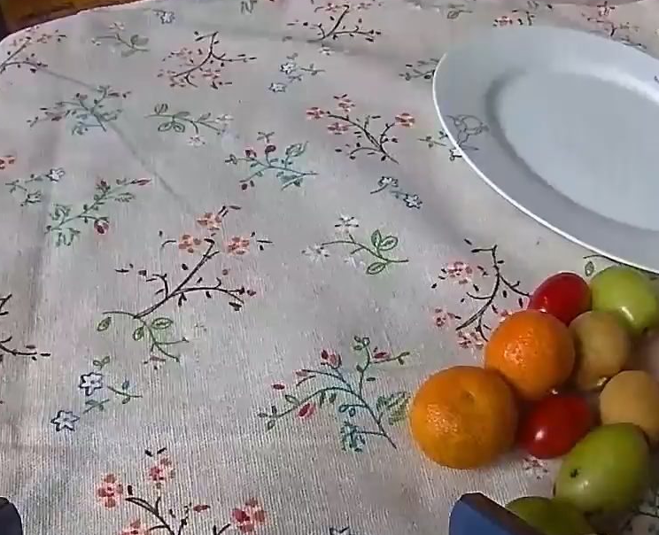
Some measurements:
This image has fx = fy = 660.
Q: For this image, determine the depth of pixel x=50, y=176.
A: Its depth is about 0.295 metres.
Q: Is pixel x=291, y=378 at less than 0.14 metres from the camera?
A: no
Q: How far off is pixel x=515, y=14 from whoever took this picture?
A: Roughly 0.397 metres.
